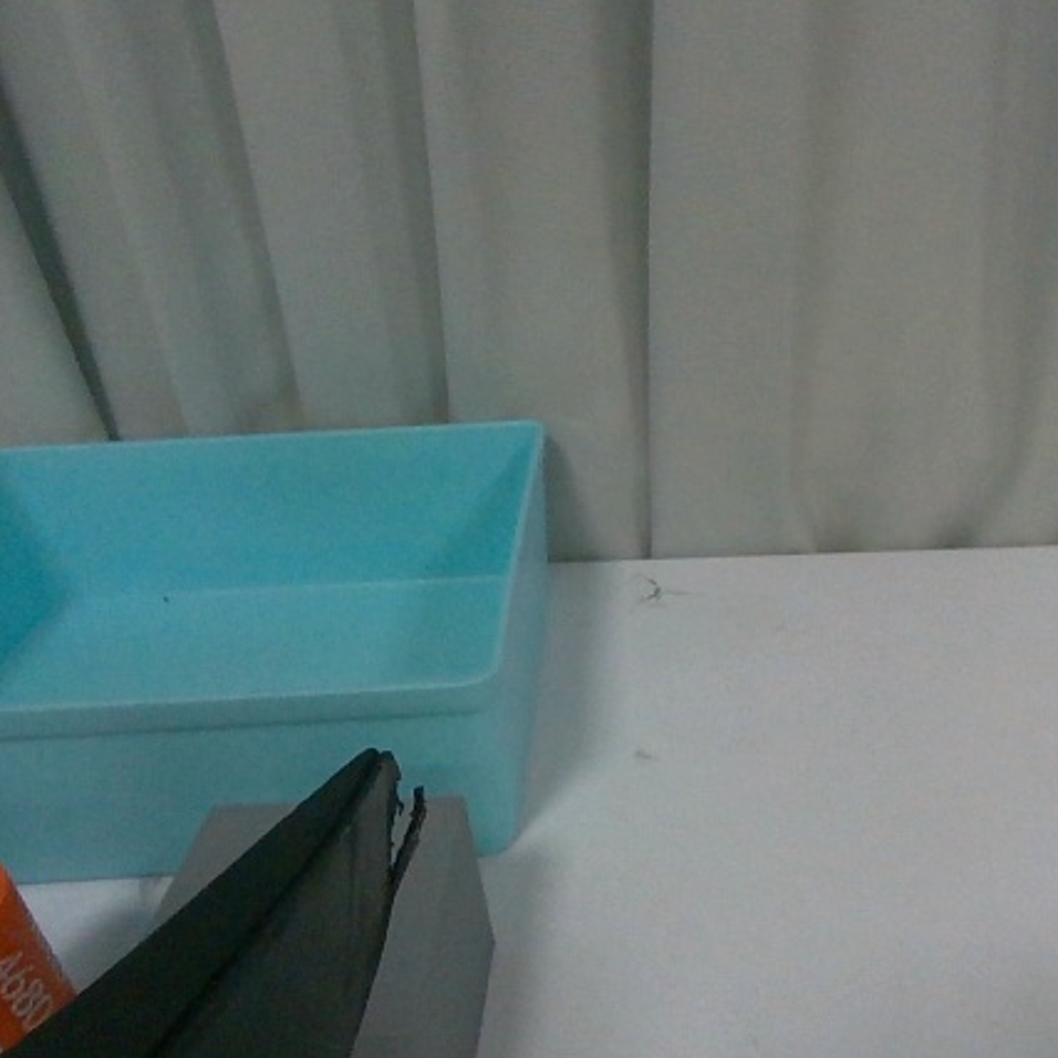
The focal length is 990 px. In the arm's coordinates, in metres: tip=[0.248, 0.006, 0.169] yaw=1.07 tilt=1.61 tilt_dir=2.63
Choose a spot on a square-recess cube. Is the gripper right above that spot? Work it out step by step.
Square-recess cube: at (444, 962)
Going straight down, the gripper lands: below the picture
Gap right in the picture ≈ -0.088 m
Gap up in the picture ≈ 0.134 m
Picture right, in the arm's axes = (cos(yaw), sin(yaw)) = (cos(1.07), sin(1.07)) = (0.480, 0.877)
Picture up, in the arm's axes = (-sin(yaw), cos(yaw)) = (-0.877, 0.480)
Move = gap right × picture right + gap up × picture up = -0.088 × (0.480, 0.877) + 0.134 × (-0.877, 0.480) = (-0.160, -0.013) m
Target = tip + move = (0.248, 0.006) + (-0.160, -0.013) = (0.088, -0.007) m
Distance to move = √((-0.160)² + (-0.013)²) = 0.161 m
Lined up (within 0.02 m)? 0.161 ≥ 0.02, so no
